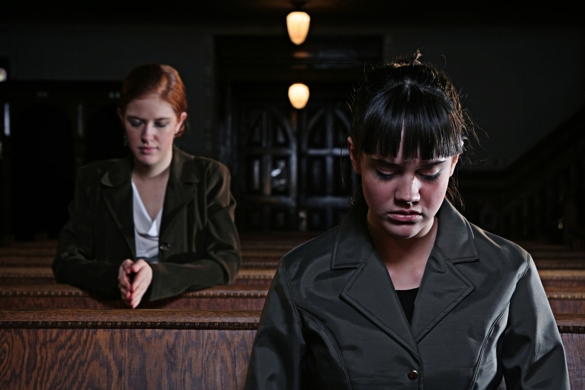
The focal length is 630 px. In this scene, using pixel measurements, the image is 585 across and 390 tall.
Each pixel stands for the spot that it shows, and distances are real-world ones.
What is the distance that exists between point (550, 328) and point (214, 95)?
810 centimetres

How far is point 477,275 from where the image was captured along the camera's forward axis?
1241 mm

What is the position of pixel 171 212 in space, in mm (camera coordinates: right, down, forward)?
(-437, 63, 2291)

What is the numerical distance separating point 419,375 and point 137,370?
0.78 metres

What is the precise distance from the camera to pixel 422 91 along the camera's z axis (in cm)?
119

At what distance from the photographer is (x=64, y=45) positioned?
8828mm

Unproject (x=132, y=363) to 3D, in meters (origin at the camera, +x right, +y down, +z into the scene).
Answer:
(-0.41, 0.43, 1.62)

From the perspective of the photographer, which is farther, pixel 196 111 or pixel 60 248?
pixel 196 111

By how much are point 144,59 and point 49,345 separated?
7731 millimetres

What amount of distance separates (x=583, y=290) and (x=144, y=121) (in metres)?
1.71

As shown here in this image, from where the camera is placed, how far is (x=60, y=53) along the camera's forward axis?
8828 millimetres

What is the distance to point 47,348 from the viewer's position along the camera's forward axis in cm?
163

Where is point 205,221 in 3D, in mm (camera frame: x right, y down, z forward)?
(-322, 97, 2338)

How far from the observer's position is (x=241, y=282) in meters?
2.62

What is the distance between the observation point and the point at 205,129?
8914mm

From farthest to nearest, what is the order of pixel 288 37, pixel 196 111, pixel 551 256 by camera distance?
pixel 196 111 → pixel 288 37 → pixel 551 256

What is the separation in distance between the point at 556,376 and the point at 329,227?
890 centimetres

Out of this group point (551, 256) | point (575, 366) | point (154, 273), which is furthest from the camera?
point (551, 256)

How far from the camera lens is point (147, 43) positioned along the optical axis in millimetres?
8836

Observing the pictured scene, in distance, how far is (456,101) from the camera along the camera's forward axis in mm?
1286

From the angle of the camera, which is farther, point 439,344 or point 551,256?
point 551,256

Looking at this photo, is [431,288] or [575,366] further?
[575,366]

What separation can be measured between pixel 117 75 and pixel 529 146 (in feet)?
19.2
